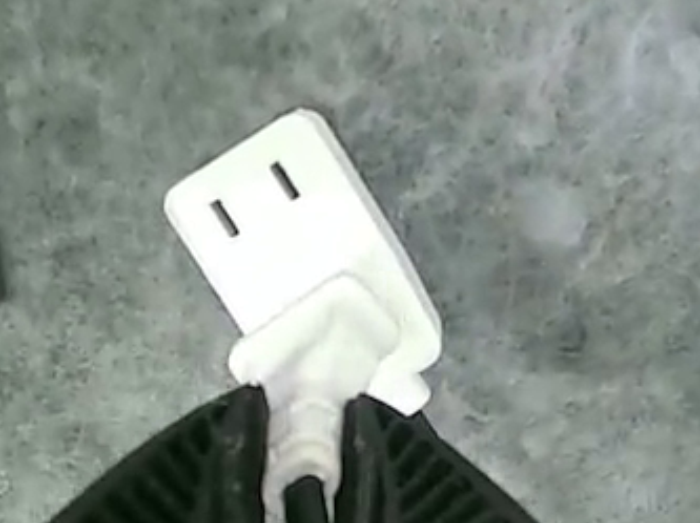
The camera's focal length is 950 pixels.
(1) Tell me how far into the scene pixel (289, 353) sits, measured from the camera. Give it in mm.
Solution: approximately 147 mm
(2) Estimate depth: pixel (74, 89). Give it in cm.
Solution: approximately 17.1 cm
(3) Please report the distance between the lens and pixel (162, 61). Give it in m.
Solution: approximately 0.170 m
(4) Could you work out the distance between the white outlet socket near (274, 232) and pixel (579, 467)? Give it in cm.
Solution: approximately 8.4 cm
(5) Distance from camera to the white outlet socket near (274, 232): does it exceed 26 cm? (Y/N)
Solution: N
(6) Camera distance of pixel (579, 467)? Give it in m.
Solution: approximately 0.196 m
